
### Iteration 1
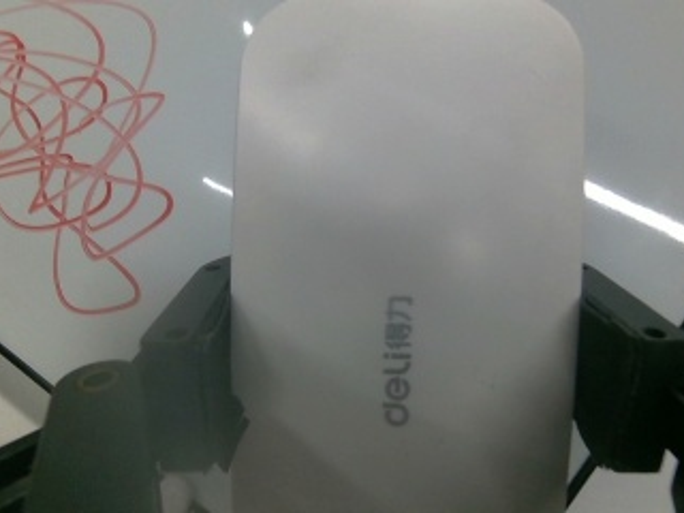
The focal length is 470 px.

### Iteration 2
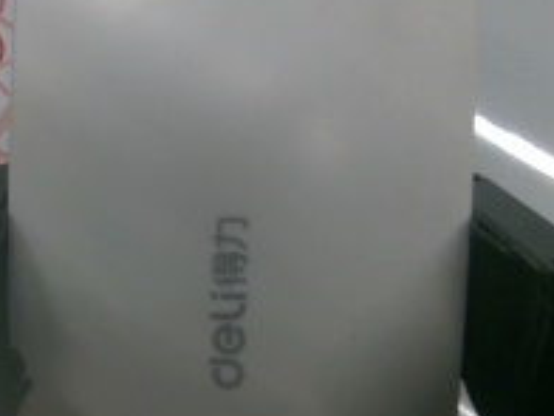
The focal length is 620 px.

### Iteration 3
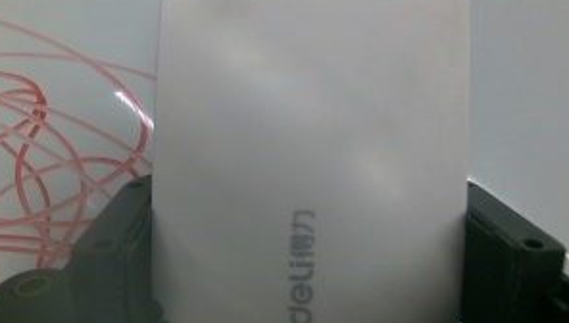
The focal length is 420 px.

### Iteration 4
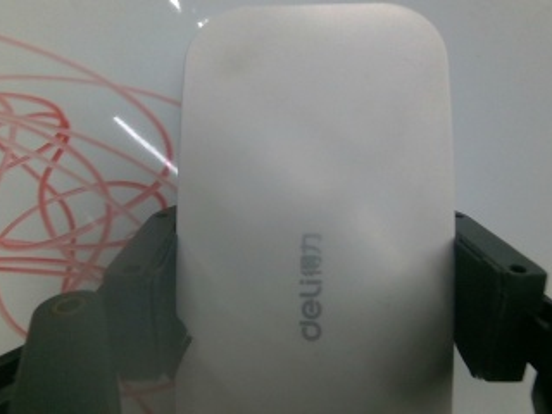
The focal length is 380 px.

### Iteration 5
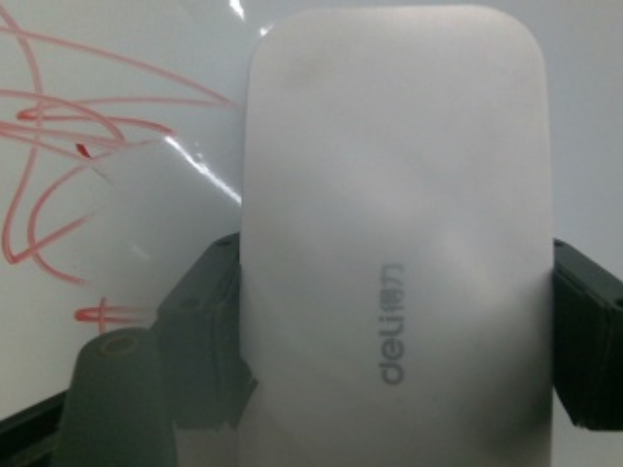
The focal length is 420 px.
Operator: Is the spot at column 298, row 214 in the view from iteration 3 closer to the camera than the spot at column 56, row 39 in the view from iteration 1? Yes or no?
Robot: Yes
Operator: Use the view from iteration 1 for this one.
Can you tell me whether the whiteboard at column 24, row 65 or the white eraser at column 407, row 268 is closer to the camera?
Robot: white eraser
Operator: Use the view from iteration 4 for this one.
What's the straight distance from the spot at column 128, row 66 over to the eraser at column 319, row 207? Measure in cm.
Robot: 7.8
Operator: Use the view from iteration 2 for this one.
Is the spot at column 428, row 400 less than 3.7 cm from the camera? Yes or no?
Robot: No
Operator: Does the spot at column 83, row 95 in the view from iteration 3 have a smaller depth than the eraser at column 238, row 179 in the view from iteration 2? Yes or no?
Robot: No
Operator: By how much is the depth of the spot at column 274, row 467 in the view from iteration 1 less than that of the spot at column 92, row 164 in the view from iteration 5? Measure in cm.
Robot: 3.7
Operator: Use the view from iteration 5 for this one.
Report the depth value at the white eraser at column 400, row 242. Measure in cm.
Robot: 7.6
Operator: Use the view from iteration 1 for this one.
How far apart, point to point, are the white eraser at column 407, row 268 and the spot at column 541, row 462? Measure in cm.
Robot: 4.1
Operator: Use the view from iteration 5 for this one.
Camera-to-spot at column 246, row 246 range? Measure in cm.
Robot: 8.1
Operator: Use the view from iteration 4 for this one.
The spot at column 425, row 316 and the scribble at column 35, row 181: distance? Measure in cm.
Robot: 11.4
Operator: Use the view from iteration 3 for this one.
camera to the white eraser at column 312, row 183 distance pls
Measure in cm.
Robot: 7.7
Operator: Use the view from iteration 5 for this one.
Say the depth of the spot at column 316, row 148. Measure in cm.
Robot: 7.9
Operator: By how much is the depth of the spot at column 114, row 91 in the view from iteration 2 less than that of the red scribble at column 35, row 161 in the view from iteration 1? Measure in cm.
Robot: 9.2
